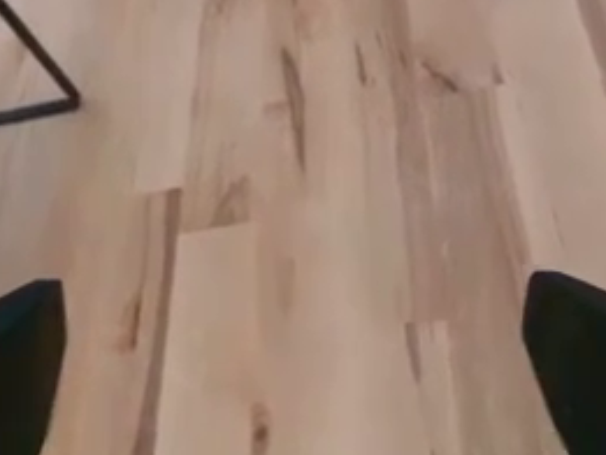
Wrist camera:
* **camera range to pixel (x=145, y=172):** 44 cm
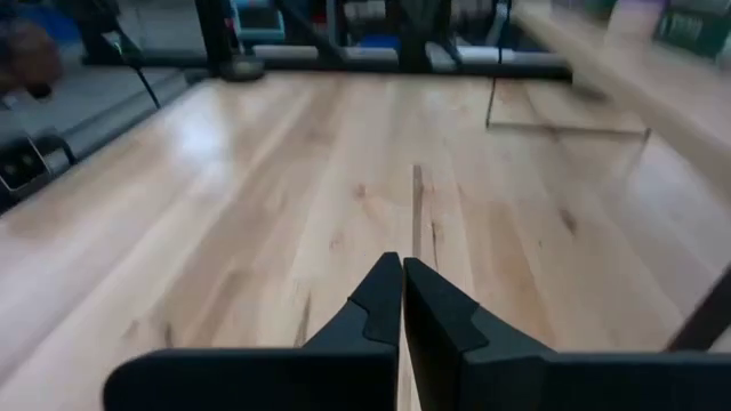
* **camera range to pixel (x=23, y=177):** 34 cm
